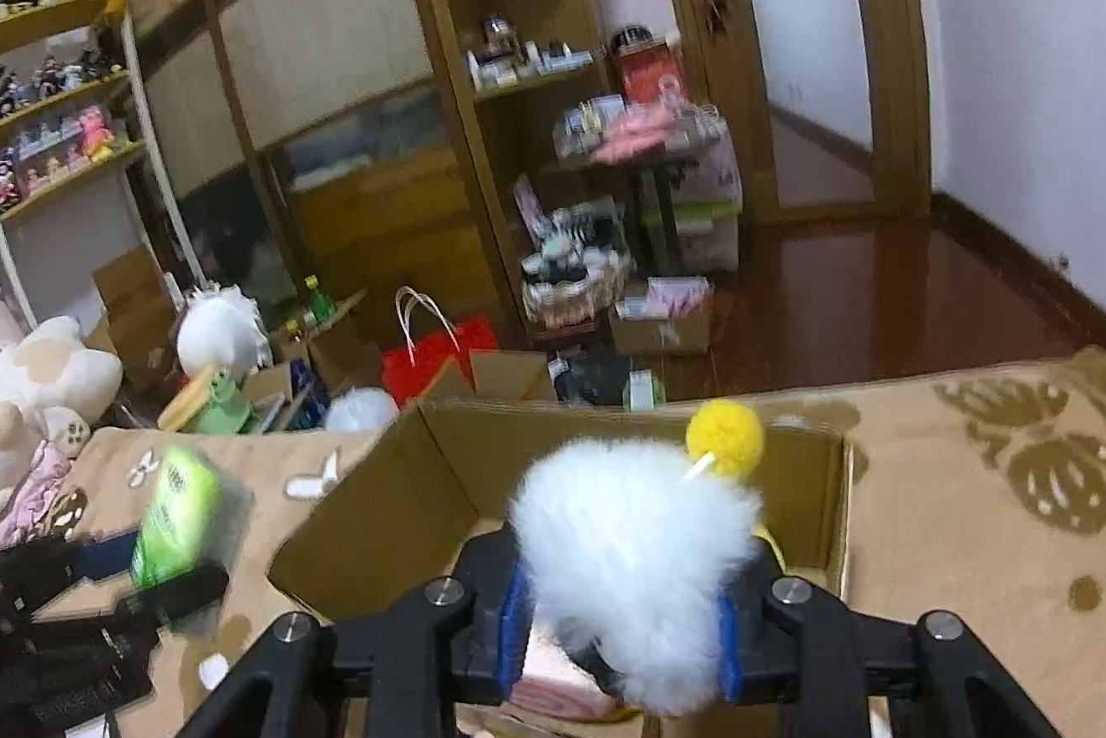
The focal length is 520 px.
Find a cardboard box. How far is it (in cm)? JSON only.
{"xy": [684, 333], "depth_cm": 121.1}
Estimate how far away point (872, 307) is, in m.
1.325
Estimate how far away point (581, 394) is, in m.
1.049
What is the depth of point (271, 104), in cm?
108.4
